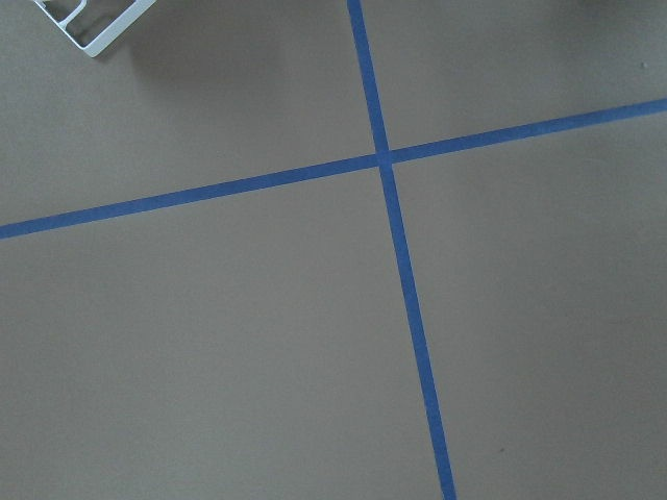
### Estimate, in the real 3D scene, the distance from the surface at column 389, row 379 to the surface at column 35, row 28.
38.1cm

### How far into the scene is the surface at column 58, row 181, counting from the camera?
36.8cm

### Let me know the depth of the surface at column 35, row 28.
37.2cm

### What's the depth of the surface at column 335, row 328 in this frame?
36.0cm

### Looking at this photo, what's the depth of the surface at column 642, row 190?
35.8cm

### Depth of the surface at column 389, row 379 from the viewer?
35.8cm

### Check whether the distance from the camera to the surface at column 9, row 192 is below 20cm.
no

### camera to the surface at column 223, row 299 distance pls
36.2cm

